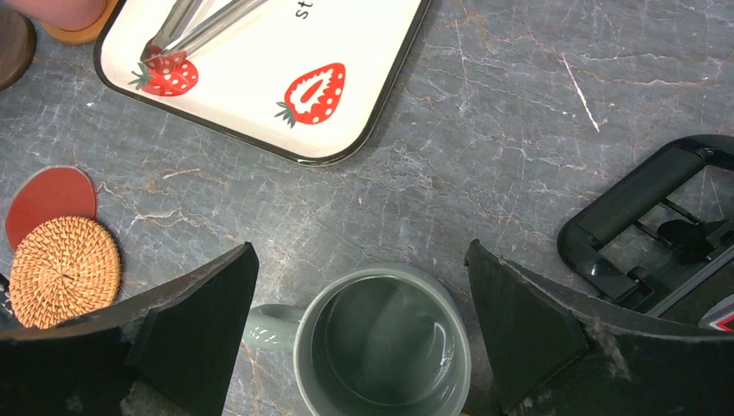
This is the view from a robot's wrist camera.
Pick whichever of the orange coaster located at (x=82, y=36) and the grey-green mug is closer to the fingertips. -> grey-green mug
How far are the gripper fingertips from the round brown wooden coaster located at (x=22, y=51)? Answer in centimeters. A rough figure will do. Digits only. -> 42
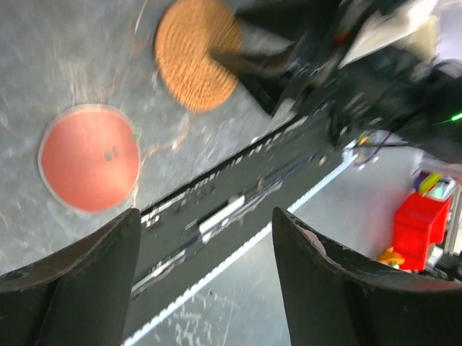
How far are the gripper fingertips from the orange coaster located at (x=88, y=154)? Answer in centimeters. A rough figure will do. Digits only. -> 14
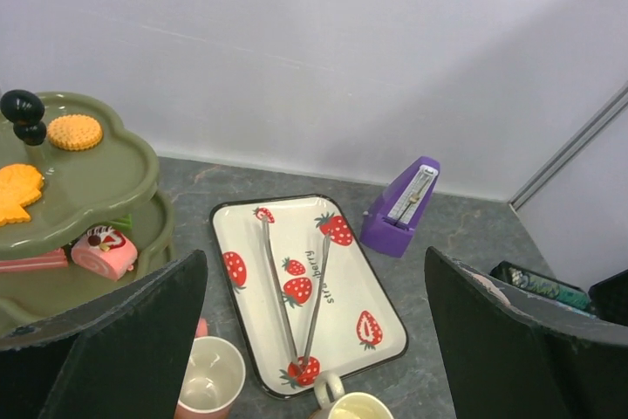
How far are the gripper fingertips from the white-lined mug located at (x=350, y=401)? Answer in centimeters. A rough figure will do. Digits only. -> 38
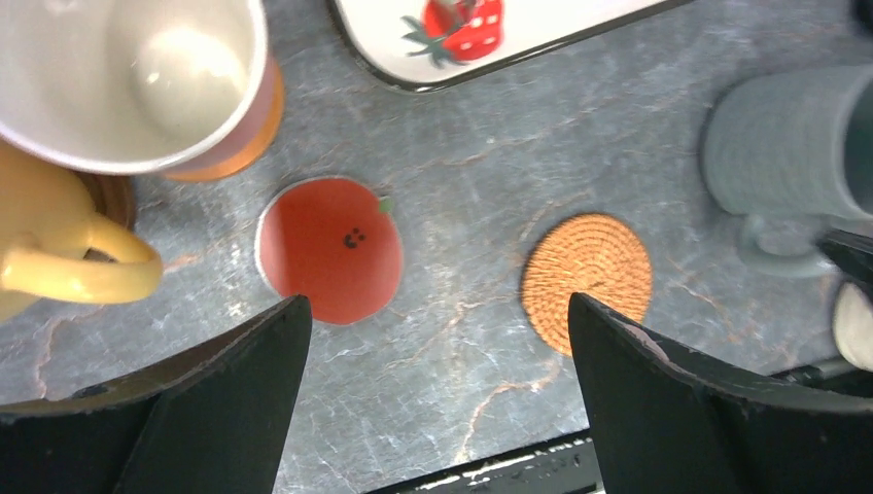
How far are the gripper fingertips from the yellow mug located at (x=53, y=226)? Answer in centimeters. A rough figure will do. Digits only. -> 14
